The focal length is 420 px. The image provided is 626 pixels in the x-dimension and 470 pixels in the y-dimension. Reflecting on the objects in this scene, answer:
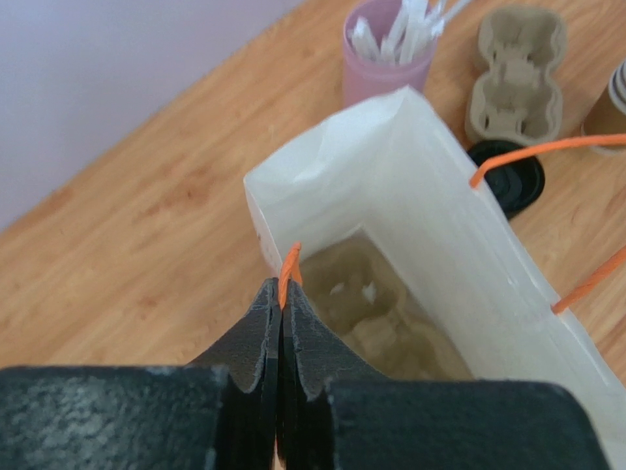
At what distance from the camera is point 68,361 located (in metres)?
0.523

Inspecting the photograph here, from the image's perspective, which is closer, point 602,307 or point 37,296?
point 602,307

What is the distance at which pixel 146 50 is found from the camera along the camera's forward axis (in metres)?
0.554

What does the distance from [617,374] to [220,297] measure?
466 millimetres

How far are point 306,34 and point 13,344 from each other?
2.040ft

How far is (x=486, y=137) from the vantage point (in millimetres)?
525

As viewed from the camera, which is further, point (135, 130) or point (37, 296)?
point (135, 130)

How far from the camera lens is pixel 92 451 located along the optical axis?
0.028m

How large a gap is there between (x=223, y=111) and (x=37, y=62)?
0.250 m

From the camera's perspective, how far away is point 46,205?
0.600 meters

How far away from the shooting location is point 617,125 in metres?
0.517

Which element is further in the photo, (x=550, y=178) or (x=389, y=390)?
(x=550, y=178)

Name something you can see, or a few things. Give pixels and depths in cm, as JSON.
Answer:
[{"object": "round black lid", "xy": [507, 178], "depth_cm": 49.8}]

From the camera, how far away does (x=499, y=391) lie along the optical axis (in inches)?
1.31

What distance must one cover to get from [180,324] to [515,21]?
60.2cm

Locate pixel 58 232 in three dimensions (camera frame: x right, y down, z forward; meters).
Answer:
(-0.369, -0.003, 0.585)

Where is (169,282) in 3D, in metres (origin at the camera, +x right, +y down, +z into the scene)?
(-0.192, 0.064, 0.552)

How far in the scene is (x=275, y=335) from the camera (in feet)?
0.306
